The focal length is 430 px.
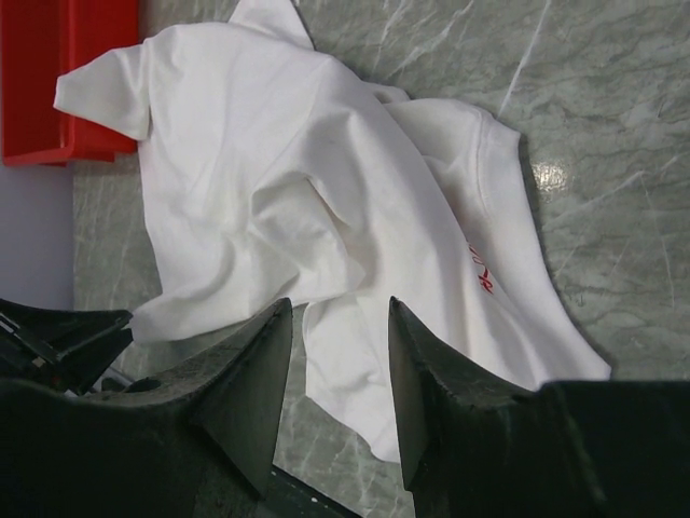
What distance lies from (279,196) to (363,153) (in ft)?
0.19

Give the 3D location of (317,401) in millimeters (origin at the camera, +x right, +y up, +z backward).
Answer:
(-30, -121, -354)

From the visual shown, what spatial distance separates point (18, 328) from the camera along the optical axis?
0.38 meters

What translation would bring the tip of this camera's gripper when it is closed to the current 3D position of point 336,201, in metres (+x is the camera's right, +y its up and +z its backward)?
(-0.005, 0.052, -0.110)

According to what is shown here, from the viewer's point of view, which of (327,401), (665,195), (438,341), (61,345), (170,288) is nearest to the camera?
(438,341)

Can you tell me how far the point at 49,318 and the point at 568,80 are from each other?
0.48m

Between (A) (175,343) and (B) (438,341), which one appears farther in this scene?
(A) (175,343)

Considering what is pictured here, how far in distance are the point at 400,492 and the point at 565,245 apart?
21.0cm

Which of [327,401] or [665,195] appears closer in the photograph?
[665,195]

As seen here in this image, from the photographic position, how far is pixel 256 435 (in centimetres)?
9.9

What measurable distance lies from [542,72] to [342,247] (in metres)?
0.15

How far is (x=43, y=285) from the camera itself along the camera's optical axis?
27.53 inches

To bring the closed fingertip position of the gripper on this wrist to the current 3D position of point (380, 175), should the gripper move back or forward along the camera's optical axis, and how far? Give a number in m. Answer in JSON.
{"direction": "forward", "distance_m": 0.095}

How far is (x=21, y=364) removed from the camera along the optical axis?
0.37 meters

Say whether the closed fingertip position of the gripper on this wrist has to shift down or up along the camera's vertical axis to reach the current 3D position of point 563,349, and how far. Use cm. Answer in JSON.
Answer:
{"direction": "down", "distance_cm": 3.3}

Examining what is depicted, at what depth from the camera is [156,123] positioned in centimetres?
47.6

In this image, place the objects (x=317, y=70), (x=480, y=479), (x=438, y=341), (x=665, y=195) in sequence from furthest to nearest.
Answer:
1. (x=317, y=70)
2. (x=665, y=195)
3. (x=438, y=341)
4. (x=480, y=479)

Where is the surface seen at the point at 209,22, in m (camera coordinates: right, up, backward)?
(-0.148, 0.241, -0.432)

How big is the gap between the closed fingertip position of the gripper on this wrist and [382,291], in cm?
13.7

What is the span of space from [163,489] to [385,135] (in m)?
0.21

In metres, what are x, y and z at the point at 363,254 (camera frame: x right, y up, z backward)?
(0.007, 0.002, -0.285)

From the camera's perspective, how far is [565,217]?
234 mm

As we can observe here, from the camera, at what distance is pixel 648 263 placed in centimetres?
21.1

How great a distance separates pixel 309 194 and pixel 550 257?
0.478ft

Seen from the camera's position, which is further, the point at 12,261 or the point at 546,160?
the point at 12,261

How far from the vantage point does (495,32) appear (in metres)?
0.25

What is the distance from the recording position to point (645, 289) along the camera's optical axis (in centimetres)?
21.2
